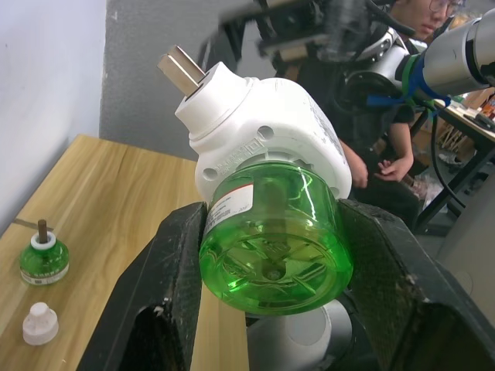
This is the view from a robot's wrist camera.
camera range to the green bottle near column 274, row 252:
0.080 meters
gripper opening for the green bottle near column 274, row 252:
0.039 meters
